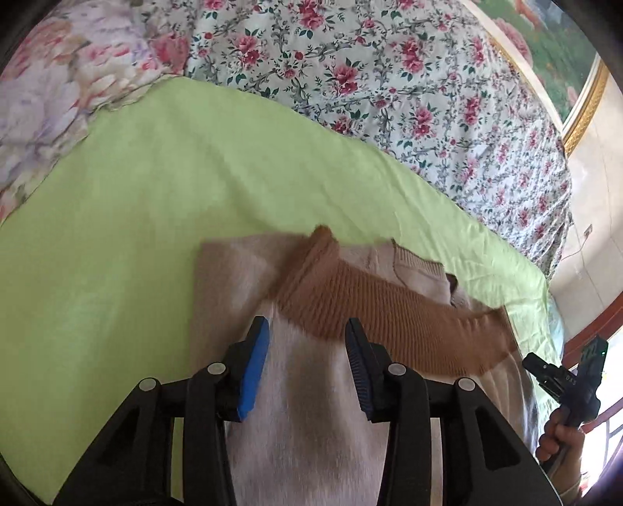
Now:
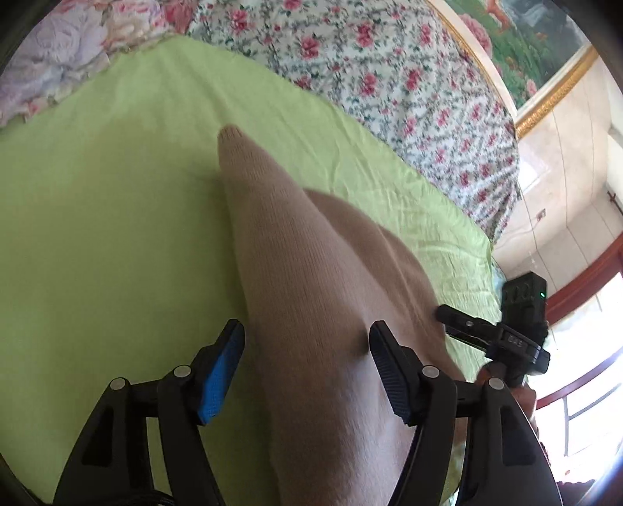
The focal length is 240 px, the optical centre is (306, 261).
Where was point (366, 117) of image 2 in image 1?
[422, 163]
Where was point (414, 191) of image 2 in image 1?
[477, 248]
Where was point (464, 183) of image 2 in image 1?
[523, 223]
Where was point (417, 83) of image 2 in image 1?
[476, 115]
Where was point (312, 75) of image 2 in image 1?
[352, 114]
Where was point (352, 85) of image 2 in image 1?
[403, 124]
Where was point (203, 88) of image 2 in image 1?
[208, 157]
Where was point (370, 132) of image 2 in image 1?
[427, 183]
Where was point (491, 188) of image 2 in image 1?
[548, 221]
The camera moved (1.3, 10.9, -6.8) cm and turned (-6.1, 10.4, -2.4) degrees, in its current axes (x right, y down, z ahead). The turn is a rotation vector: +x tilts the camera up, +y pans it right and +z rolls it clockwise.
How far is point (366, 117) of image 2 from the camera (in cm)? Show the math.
In image 1: (422, 163)
Lens distortion: too large to triangulate
Depth by eye: about 43.9 cm
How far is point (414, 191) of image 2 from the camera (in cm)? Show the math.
In image 1: (477, 248)
Lens distortion: too large to triangulate
Depth by eye: about 50.8 cm
